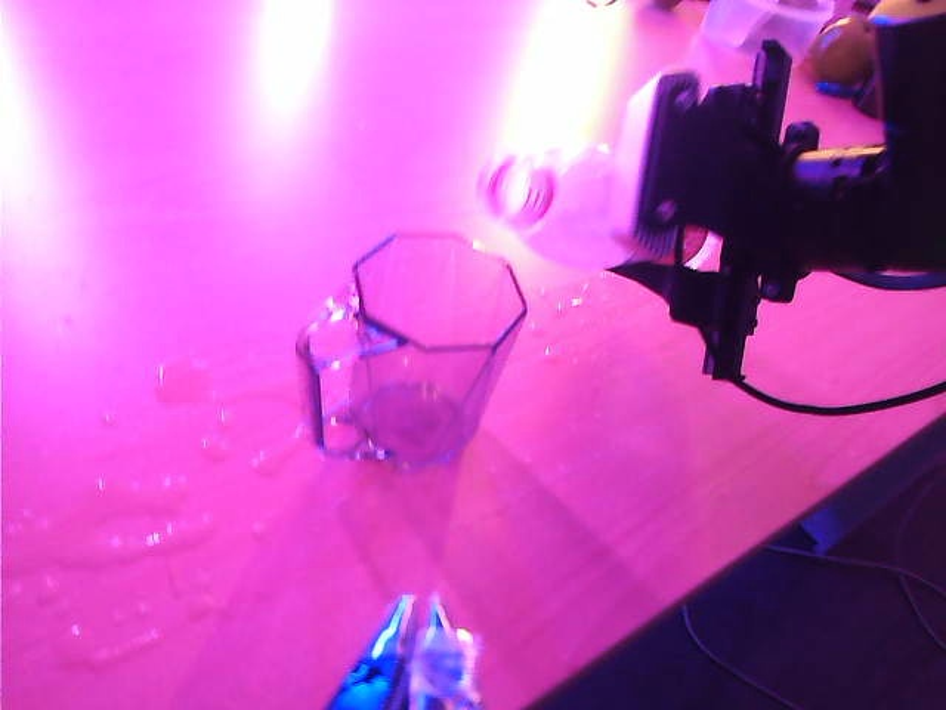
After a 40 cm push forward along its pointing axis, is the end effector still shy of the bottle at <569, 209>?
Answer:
no
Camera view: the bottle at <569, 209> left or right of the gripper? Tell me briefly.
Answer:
Looks like right.
